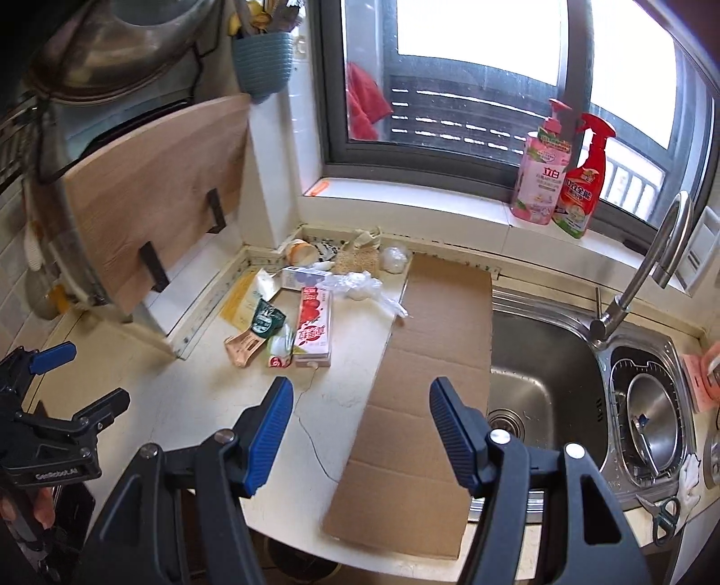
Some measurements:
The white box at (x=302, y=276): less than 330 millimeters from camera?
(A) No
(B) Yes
(A) No
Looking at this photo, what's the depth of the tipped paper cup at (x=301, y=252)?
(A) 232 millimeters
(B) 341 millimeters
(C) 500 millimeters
(C) 500 millimeters
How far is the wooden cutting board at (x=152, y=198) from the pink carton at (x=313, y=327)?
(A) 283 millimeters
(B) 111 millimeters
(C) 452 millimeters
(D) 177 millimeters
(A) 283 millimeters
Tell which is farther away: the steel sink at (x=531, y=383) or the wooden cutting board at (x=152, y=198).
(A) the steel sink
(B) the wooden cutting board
(A) the steel sink
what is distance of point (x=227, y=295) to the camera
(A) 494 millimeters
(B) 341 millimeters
(A) 494 millimeters
